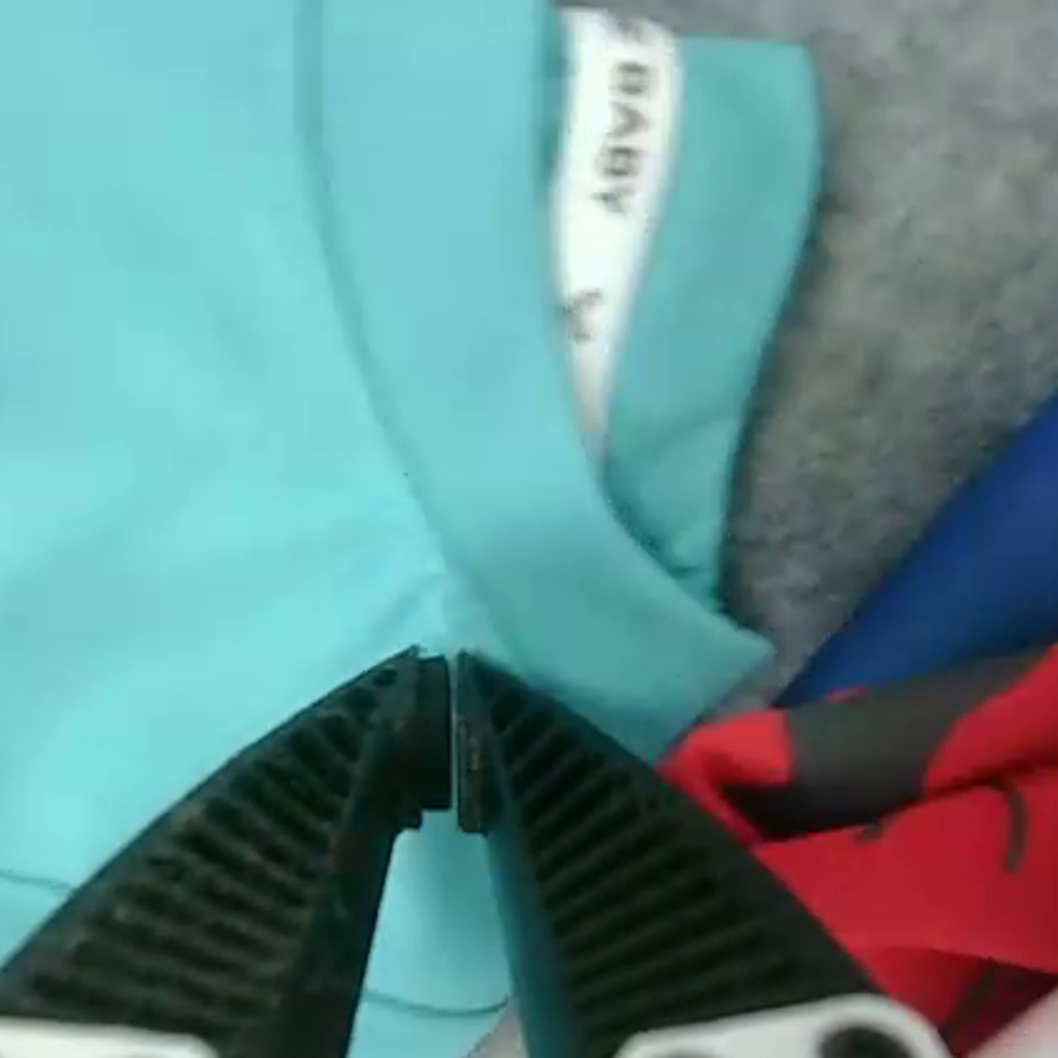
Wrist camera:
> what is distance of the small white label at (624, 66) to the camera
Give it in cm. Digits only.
11.1
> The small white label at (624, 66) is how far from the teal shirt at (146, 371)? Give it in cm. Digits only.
6.0
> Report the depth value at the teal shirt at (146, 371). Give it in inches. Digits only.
4.9
